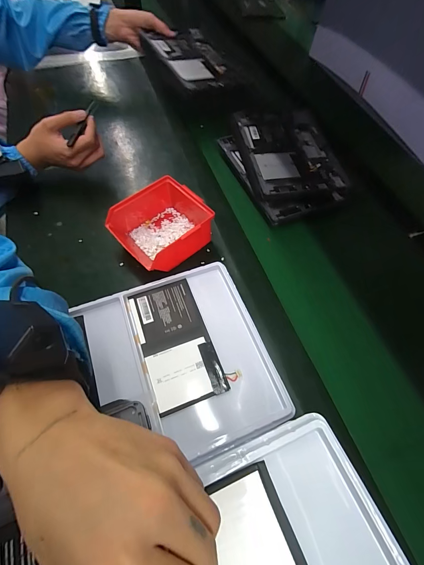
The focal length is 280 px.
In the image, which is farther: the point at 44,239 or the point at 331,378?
the point at 44,239

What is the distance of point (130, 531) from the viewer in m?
0.12

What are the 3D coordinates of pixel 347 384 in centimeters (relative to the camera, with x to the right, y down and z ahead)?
(18.4, 13.8, 36.8)

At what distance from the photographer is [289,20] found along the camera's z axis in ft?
4.13

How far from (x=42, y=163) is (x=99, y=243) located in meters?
0.20

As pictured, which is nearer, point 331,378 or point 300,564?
point 300,564

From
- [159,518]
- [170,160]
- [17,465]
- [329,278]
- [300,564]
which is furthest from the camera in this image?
[170,160]

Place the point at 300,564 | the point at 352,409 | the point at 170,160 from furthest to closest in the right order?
the point at 170,160 → the point at 352,409 → the point at 300,564

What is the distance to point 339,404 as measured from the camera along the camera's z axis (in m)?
0.35

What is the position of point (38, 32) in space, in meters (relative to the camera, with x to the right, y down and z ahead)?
(-0.412, -0.594, 0.692)

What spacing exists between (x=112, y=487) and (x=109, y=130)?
0.72 metres

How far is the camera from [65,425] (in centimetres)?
16.9

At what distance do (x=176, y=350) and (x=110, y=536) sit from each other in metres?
0.26

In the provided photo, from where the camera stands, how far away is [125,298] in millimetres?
413

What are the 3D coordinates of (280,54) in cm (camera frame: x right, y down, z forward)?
(29.5, -98.3, 122.0)

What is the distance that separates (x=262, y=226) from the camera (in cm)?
52.3

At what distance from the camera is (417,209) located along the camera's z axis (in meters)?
0.57

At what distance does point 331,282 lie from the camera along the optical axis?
18.93 inches

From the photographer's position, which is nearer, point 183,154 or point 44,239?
point 44,239

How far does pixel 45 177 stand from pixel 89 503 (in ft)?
1.95

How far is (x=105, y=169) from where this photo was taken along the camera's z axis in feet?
1.92

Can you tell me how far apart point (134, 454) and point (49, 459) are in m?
0.04

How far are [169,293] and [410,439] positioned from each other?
0.38 meters
